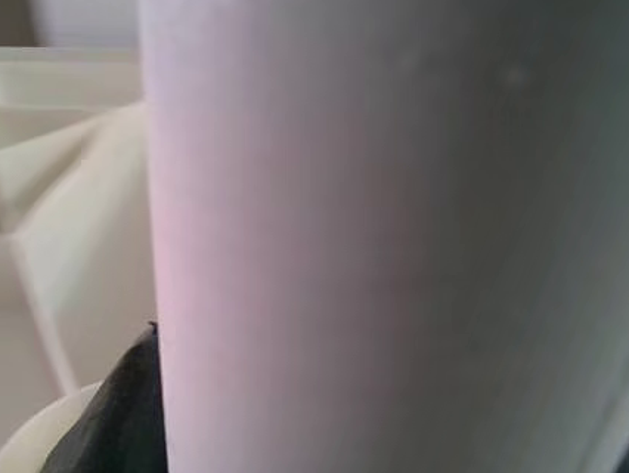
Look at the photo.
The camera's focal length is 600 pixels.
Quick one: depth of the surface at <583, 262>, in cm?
Somewhere near 4.8 cm.
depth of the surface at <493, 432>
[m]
That's 0.053 m.
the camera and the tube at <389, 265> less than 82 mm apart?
Yes.
